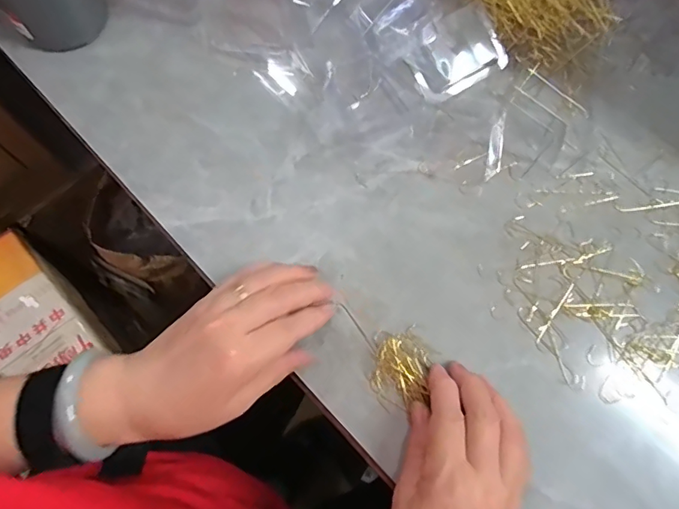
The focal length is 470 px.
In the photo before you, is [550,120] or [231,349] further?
[550,120]

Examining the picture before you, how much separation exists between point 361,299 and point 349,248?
4.3 centimetres

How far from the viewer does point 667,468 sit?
32.4 centimetres

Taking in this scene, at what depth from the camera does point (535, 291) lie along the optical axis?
1.187 feet

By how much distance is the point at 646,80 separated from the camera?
1.416ft

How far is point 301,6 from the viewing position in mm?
459

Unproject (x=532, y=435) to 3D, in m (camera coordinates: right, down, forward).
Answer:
(0.133, 0.123, 0.330)

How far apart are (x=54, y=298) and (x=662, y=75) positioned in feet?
2.53

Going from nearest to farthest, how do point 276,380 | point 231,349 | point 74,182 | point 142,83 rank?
point 231,349, point 276,380, point 142,83, point 74,182

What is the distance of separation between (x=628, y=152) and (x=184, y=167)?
0.39 metres

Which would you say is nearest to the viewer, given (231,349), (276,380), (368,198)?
(231,349)

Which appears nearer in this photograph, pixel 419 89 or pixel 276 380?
pixel 276 380

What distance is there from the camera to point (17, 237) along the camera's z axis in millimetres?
668

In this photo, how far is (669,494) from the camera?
1.047 ft

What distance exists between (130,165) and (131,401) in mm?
207

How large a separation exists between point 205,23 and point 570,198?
1.234ft

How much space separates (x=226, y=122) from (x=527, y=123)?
0.27m

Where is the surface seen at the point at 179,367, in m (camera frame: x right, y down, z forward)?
(-0.097, 0.068, 0.295)

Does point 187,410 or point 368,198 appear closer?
point 187,410

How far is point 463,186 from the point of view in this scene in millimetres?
392

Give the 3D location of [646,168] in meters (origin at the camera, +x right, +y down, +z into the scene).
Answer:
(0.269, -0.076, 0.399)

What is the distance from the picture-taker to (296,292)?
1.074ft

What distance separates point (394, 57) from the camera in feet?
1.40
